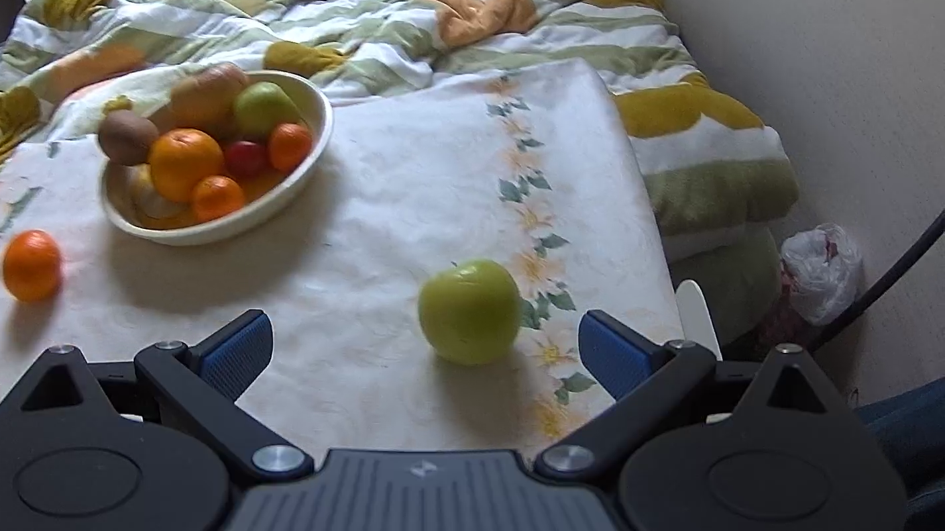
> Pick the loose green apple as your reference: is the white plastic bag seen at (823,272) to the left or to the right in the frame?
Right.
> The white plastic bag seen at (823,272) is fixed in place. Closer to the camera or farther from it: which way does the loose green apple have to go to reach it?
Farther.
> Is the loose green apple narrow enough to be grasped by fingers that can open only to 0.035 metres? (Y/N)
N.
